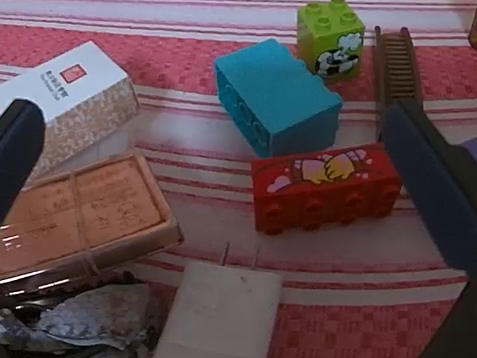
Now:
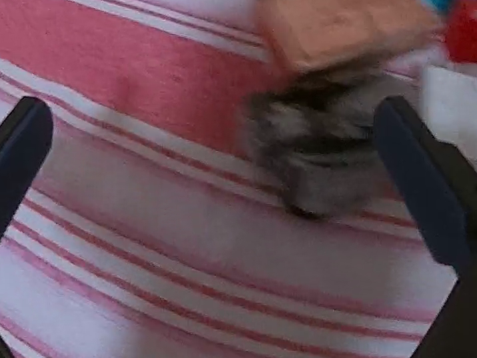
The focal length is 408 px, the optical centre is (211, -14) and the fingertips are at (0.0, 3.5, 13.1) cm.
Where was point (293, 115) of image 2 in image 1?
out of view
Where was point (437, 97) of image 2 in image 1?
[189, 305]
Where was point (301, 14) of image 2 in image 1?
[12, 223]
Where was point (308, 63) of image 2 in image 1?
[0, 280]
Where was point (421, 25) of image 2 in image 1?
[147, 227]
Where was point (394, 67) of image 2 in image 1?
[157, 260]
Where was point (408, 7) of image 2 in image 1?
[140, 203]
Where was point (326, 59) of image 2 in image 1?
[19, 276]
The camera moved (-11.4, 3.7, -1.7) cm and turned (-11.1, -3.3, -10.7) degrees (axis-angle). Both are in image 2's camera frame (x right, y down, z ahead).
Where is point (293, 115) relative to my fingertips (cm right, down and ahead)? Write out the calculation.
Match in image 1: out of view, so can't triangulate
Depth by eye ≈ 13.5 cm
Right of the camera ≈ 2.9 cm
Down from the camera ≈ 4.5 cm
Offset = (right, down, depth) - fingertips = (2.9, 4.5, 13.5) - (0.0, 3.5, 13.1) = (2.9, 1.0, 0.4) cm
Is that point where the fingertips would close? maybe
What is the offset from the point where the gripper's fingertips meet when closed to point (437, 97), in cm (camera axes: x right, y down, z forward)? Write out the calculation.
Match in image 1: (189, 305)
Lens distortion: too large to triangulate
Depth by eye ≈ 14.7 cm
Right of the camera ≈ 9.4 cm
Down from the camera ≈ 4.6 cm
Offset = (right, down, depth) - fingertips = (9.4, 4.6, 14.7) - (0.0, 3.5, 13.1) = (9.4, 1.1, 1.6) cm
Is that point where the fingertips would close? no
